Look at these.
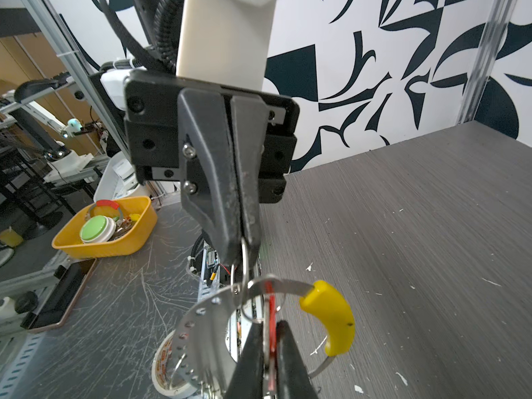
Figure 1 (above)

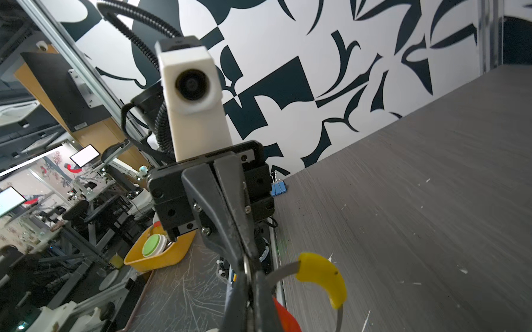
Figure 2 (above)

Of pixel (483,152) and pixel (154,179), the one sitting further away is pixel (483,152).
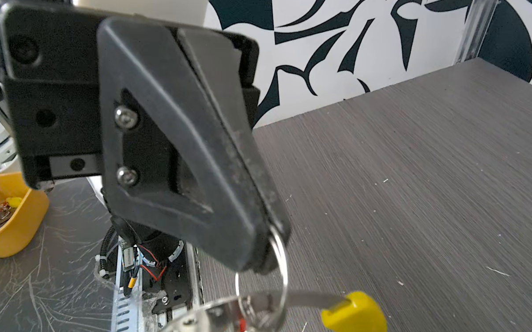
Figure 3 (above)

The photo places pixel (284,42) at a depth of 0.667 m.
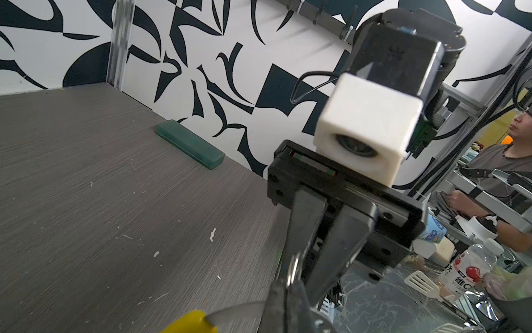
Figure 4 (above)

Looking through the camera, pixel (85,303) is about 0.351 m away.
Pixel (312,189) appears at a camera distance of 0.144 m.
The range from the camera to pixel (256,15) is 0.658 m.
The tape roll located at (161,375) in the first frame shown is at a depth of 0.357 m.
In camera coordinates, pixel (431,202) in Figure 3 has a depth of 0.478 m.
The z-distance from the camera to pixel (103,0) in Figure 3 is 0.107 m.
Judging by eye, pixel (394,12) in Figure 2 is 0.570 m from the camera.
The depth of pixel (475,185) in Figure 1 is 0.501 m.
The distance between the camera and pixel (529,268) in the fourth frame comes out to 1.017 m.
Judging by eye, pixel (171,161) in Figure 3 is 0.111 m from the camera.
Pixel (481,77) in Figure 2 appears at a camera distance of 0.586 m.
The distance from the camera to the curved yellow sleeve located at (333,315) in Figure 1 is 0.104 m.
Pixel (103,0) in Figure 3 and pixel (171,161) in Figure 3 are 0.058 m apart.
